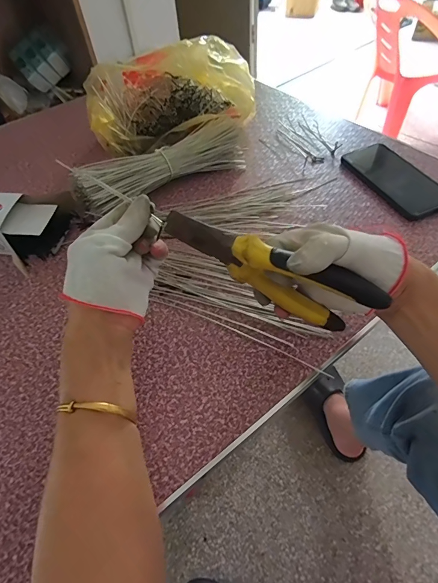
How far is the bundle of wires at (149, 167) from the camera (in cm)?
51.3
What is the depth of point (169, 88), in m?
0.511
